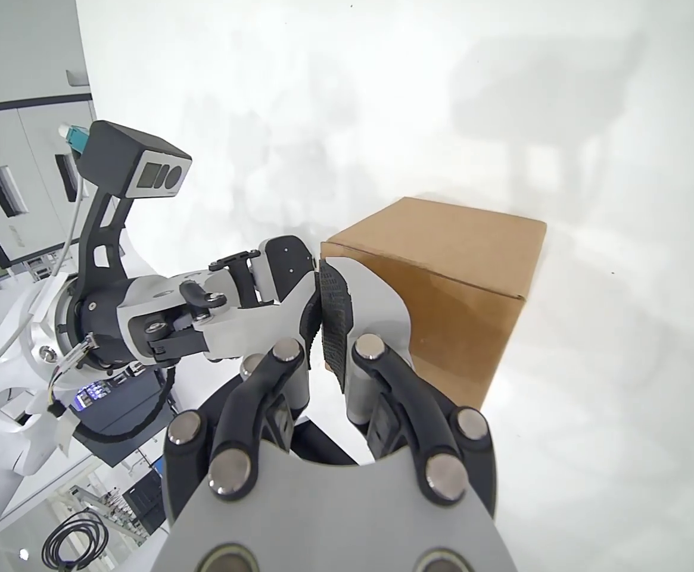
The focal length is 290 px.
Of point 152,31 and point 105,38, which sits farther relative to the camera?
point 105,38

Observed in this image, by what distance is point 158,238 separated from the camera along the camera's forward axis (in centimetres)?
45.0

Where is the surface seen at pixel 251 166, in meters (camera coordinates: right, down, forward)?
(-0.091, -0.109, 0.256)

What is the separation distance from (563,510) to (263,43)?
1.387 feet

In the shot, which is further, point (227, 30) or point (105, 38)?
point (105, 38)

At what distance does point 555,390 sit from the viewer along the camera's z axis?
0.18 m

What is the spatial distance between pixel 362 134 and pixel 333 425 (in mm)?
357

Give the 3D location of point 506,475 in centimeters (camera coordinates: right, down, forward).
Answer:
(13.3, 16.0, 23.8)

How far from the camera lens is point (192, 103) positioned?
26.2cm

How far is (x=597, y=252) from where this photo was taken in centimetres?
13.3

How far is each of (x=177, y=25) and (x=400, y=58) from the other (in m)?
0.23

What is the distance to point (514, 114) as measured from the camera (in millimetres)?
129

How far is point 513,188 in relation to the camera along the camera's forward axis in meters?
0.14

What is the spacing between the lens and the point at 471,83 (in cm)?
13.3

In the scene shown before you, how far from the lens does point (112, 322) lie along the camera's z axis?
0.17 metres

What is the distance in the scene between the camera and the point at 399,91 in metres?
0.15

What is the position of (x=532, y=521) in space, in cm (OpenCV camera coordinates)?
(16.3, 20.9, 24.3)

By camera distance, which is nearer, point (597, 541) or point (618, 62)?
point (618, 62)

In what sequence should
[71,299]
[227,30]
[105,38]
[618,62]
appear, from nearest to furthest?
[618,62], [71,299], [227,30], [105,38]

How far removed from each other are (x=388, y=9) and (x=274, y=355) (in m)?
0.18

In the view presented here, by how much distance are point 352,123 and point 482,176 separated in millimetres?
89

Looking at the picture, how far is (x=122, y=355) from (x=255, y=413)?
0.16 m

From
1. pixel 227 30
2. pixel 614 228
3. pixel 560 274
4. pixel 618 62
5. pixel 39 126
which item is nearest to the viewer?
pixel 618 62
